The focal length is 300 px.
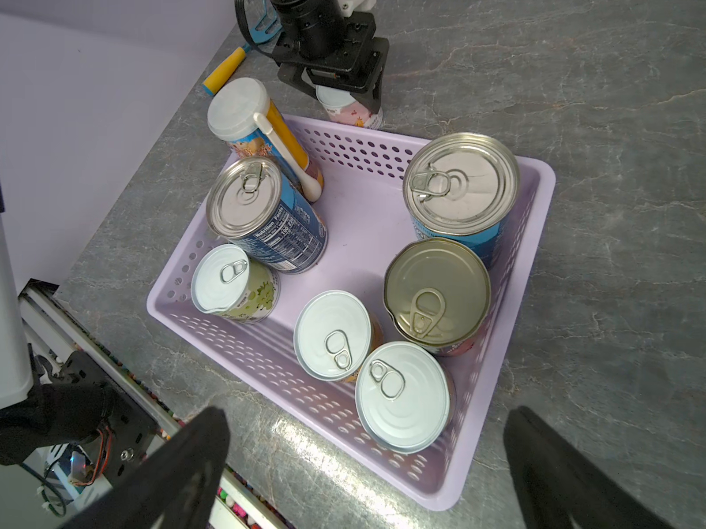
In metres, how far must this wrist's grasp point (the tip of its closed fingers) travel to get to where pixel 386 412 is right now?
0.149

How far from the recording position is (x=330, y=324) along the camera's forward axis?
27.3 centimetres

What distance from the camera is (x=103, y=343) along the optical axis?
435mm

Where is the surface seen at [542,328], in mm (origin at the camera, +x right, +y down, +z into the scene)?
(177, 55, 273)

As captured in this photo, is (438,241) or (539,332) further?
(539,332)

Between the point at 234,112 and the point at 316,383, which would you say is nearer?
the point at 234,112

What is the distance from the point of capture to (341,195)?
38.9 centimetres

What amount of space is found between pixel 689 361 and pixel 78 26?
2.844 ft

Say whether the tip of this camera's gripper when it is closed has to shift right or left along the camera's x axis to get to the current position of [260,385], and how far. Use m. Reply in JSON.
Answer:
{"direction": "left", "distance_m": 0.080}

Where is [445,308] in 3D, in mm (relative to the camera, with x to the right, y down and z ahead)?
(63, 28, 201)

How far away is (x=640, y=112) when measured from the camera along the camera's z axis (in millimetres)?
305

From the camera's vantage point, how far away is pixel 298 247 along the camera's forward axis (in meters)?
0.328

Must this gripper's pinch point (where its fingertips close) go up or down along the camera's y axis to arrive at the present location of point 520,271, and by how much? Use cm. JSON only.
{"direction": "up", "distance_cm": 4.4}

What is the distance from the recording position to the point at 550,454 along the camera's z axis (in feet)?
0.242

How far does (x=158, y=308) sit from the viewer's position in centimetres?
31.7

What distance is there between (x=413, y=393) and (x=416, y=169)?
16.3 centimetres

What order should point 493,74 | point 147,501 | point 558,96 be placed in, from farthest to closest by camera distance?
1. point 493,74
2. point 558,96
3. point 147,501

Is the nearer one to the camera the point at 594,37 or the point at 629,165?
the point at 629,165

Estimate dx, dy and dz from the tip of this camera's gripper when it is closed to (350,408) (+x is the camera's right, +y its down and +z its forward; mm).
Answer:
(-5, 82, 195)

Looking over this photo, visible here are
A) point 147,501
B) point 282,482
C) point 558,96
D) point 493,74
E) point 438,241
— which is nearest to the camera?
point 147,501

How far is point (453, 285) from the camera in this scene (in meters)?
0.204

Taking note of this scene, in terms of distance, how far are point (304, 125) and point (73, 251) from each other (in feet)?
1.779

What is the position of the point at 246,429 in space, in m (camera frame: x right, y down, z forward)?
(-0.115, 0.167, 0.331)

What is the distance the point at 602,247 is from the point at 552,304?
0.237 feet

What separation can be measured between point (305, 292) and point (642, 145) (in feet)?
1.279

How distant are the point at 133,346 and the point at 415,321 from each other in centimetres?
40.9

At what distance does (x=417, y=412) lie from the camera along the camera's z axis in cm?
22.3
